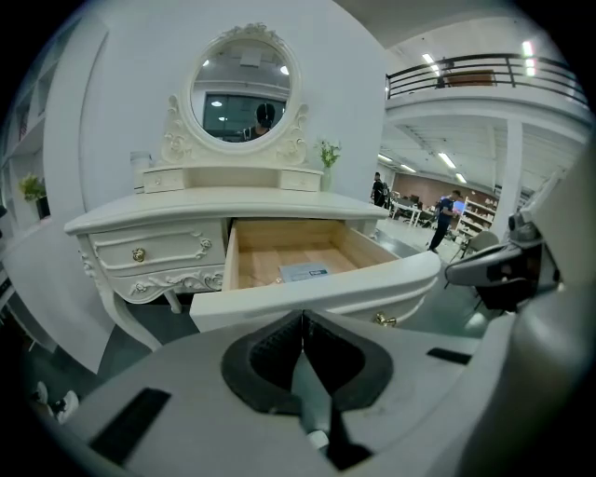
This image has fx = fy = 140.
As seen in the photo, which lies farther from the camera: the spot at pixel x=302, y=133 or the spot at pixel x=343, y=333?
Farther: the spot at pixel x=302, y=133
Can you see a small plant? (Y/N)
Y
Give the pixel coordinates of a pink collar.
I'd need a view that shows the pink collar, and this one doesn't.
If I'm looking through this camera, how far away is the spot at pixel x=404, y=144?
Depth: 290.9 cm.
